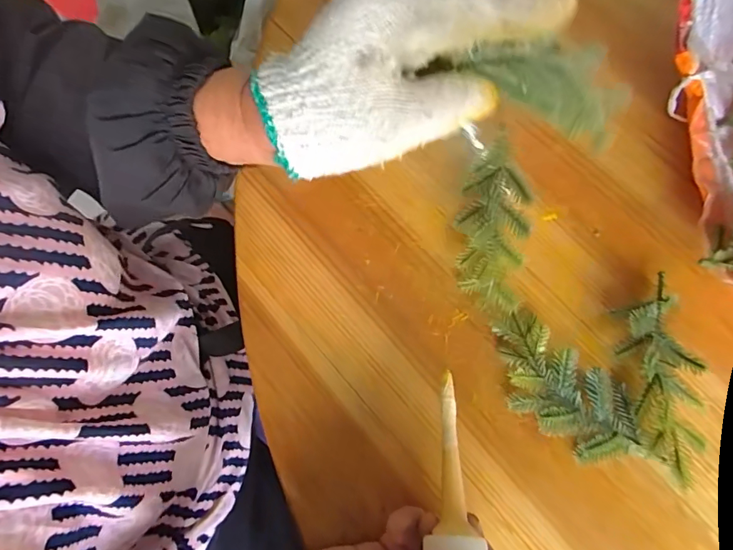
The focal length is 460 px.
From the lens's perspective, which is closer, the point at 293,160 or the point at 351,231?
the point at 293,160

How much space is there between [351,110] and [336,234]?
11.6 cm

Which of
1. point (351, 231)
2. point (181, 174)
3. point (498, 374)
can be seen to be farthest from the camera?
point (351, 231)

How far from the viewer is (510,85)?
23.8cm

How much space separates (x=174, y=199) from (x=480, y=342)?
210mm

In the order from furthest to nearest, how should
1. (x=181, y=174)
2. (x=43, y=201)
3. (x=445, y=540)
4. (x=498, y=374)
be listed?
(x=498, y=374), (x=181, y=174), (x=43, y=201), (x=445, y=540)

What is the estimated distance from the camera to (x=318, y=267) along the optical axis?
0.317m

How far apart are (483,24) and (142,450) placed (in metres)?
0.308

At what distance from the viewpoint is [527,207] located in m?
0.301

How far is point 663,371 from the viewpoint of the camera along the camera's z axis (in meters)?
0.279

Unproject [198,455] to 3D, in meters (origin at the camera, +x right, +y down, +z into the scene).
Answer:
(-0.125, 0.134, 0.343)

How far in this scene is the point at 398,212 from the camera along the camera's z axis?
1.085 ft

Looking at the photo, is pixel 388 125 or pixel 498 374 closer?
pixel 388 125

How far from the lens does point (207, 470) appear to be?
1.167 feet

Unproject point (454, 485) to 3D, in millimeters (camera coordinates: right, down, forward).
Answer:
(44, 104, 227)

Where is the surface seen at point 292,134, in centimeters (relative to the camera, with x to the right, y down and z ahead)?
(-3.7, -7.0, 23.0)

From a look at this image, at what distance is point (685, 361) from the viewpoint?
0.281 m

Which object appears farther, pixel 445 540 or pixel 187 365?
pixel 187 365

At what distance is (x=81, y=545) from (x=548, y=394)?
27.8cm

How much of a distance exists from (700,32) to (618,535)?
0.324 m

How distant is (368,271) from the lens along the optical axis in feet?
1.040

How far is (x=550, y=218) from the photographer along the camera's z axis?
333 mm

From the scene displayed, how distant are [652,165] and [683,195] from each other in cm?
3.1
